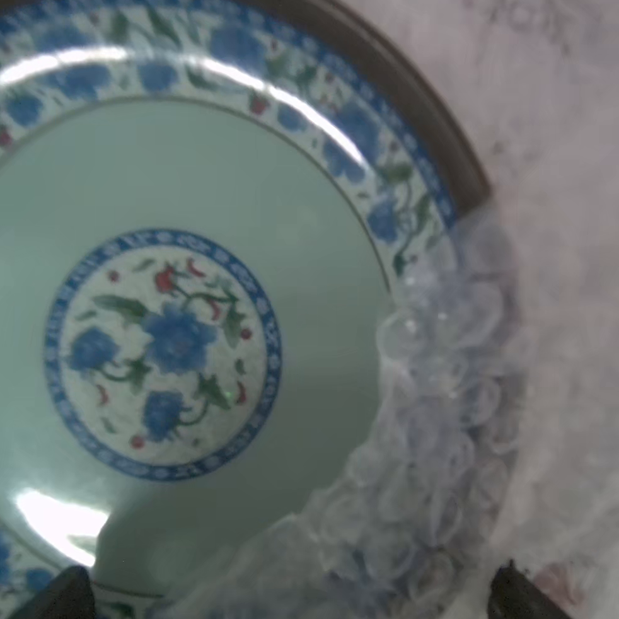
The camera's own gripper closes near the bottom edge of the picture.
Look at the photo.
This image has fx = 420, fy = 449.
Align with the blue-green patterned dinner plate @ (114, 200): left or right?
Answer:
left
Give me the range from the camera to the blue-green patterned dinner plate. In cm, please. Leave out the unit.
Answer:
9.9
